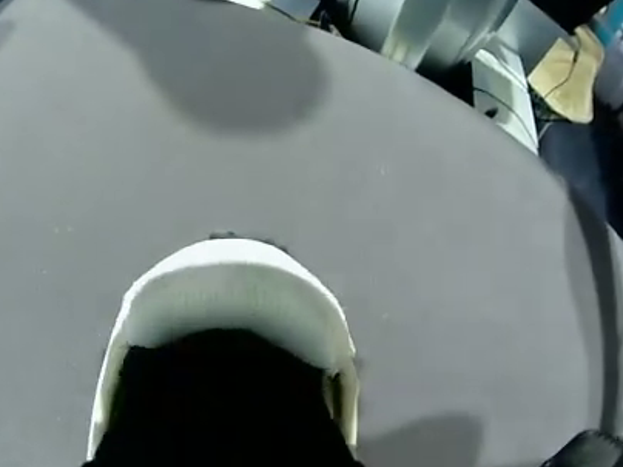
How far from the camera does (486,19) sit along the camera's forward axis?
43.7 cm

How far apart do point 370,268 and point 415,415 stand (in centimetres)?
9.8

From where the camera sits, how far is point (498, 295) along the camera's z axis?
0.21 metres

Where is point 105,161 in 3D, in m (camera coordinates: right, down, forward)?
(-0.127, -0.044, 0.171)

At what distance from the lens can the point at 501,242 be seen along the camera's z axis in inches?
8.89

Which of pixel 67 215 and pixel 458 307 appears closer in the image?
pixel 67 215

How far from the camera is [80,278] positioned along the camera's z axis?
0.15m

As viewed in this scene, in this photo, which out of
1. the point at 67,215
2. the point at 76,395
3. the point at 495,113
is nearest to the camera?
the point at 76,395

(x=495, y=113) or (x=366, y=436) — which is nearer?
(x=366, y=436)

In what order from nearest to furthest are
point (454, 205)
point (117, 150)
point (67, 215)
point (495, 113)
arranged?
point (67, 215), point (117, 150), point (454, 205), point (495, 113)

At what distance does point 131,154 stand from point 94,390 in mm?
145

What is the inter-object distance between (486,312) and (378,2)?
529mm

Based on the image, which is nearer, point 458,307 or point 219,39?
point 458,307

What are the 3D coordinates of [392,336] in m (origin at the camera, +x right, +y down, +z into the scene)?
(0.050, 0.061, 0.183)

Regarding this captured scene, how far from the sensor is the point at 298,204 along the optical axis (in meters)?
0.19

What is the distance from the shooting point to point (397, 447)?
0.534ft

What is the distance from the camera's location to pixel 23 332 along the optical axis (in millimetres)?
126

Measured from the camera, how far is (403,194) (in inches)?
8.45

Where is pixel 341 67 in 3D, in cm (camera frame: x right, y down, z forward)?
(3.0, -13.2, 24.0)

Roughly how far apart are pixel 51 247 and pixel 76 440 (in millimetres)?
117

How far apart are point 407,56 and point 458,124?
0.35 m

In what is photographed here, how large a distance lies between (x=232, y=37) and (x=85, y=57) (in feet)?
0.42

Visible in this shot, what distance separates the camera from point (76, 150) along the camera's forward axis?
16.7 centimetres
